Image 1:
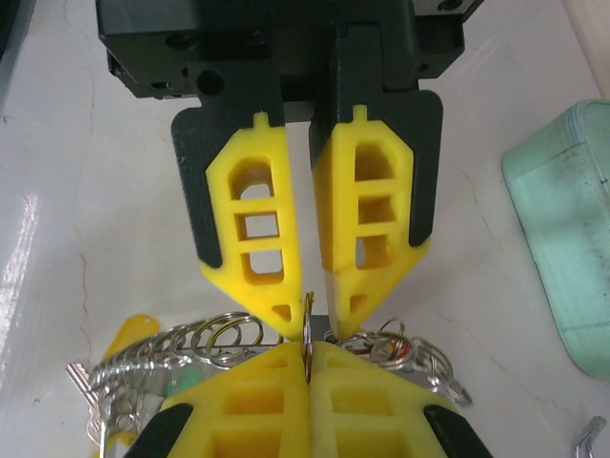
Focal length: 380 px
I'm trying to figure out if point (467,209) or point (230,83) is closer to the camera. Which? Point (230,83) is closer.
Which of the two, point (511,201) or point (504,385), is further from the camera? Point (511,201), by depth.
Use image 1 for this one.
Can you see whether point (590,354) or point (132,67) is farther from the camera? That's point (590,354).
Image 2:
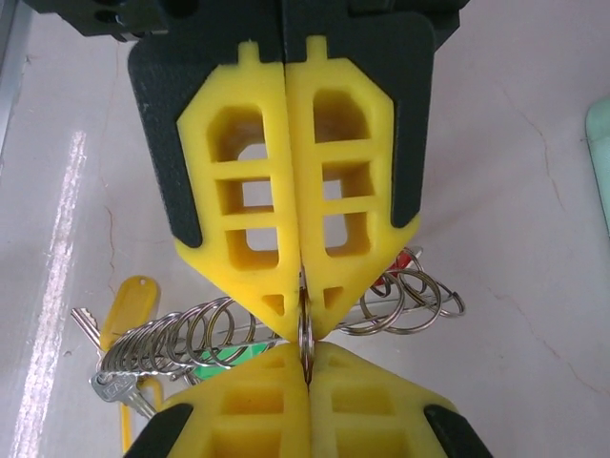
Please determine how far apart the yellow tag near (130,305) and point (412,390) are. About 19.9 centimetres apart.
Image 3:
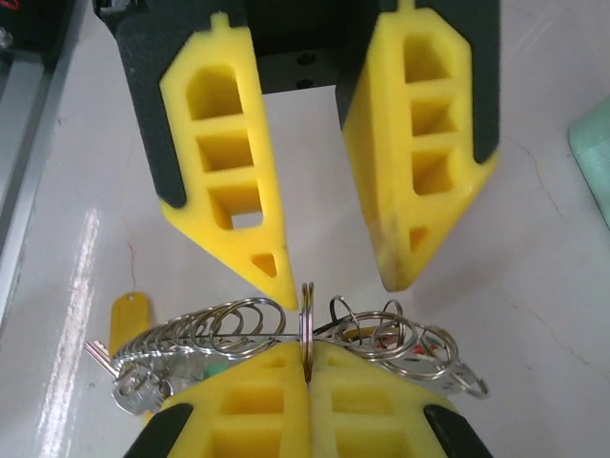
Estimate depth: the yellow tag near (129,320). The camera is 23.0 centimetres from the yellow tag near (129,320).
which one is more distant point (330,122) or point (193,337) Point (330,122) is farther.
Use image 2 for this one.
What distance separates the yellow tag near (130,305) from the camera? Somewhere near 22.3 centimetres.
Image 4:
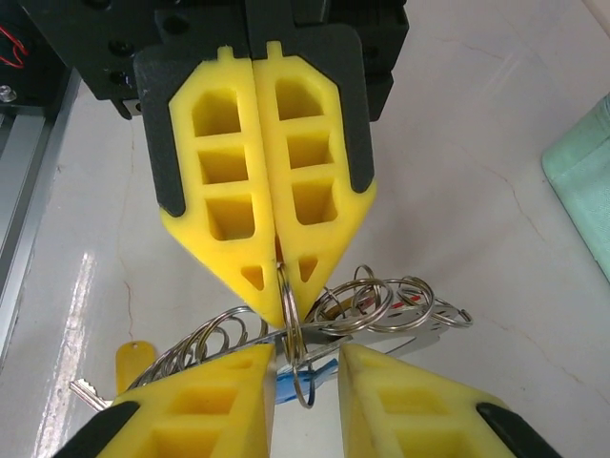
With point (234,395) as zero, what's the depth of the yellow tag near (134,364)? The gap is 16.1 centimetres.
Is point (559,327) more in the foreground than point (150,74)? No
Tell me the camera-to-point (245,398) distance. I'd estimate 6.6 centimetres.
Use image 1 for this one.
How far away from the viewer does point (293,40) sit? That's 8.8 centimetres.
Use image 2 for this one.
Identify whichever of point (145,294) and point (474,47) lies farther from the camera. point (474,47)
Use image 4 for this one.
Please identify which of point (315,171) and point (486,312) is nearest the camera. Point (315,171) is nearer the lens.
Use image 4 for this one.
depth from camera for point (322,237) Approximately 9.0 centimetres.
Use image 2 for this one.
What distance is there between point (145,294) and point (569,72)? I'd say 42.2 centimetres.
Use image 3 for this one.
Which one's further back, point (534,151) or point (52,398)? Point (534,151) sits farther back.
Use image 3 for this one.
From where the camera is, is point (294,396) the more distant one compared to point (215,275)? No
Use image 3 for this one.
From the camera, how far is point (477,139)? It's roughly 8.4 centimetres from the lens.
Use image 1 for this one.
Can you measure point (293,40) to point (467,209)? That's roughly 33.3 centimetres.
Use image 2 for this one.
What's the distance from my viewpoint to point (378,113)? The depth is 6.9 centimetres.
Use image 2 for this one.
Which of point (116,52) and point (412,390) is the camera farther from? The farther one is point (116,52).
